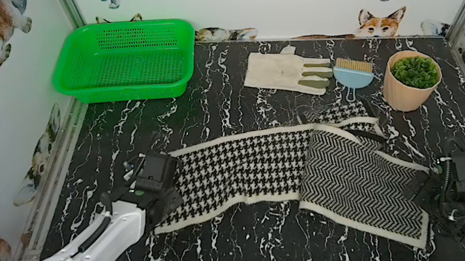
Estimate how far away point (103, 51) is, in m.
1.208
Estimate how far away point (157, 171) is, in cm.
71.1
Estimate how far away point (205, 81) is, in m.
1.142
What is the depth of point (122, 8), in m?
1.169
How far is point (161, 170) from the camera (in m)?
0.716
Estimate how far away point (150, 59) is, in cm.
119.1
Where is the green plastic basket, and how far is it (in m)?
(96, 61), 1.185 m
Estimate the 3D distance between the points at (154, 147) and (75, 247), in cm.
51.1
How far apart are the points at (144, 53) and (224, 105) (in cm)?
32.9
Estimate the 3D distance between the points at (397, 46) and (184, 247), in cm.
86.6
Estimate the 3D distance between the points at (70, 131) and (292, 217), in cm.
64.7
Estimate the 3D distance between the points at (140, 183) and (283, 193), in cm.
35.2
